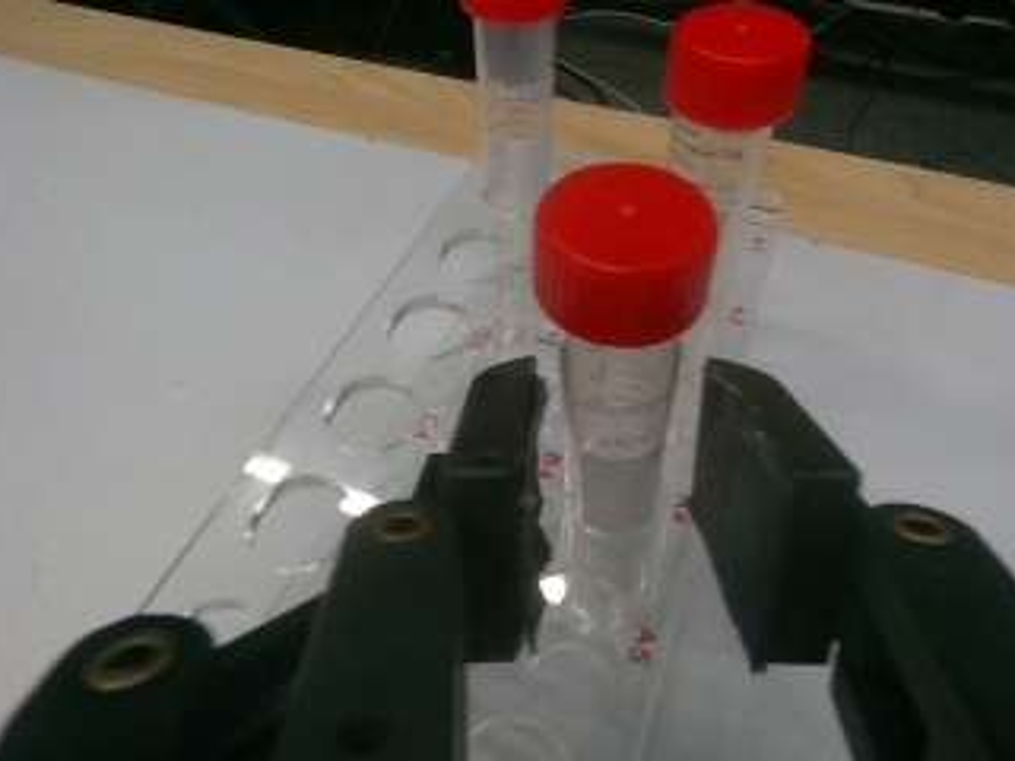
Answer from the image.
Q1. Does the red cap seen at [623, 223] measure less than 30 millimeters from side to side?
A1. yes

